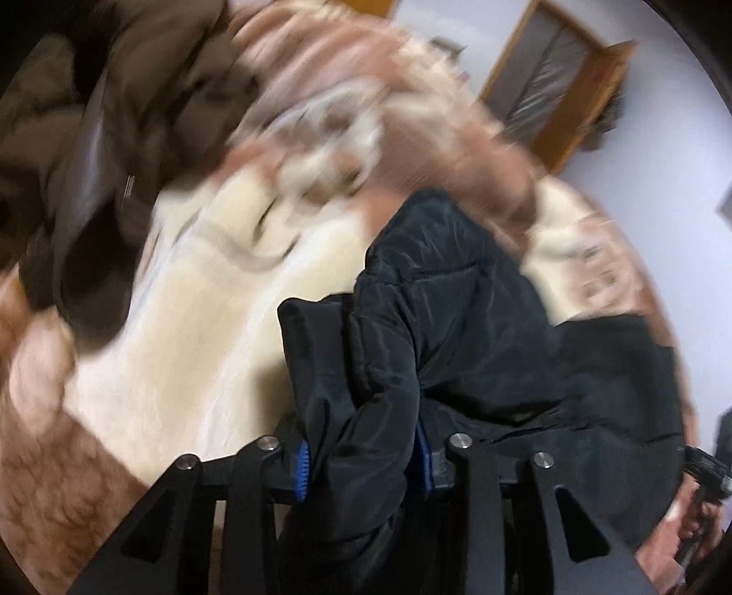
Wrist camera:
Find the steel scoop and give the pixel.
I can't spot any steel scoop.
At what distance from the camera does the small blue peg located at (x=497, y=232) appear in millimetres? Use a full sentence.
I'd need a view that shows the small blue peg, and this one doesn't.
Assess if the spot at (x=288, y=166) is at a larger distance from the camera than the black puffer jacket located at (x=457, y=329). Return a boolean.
True
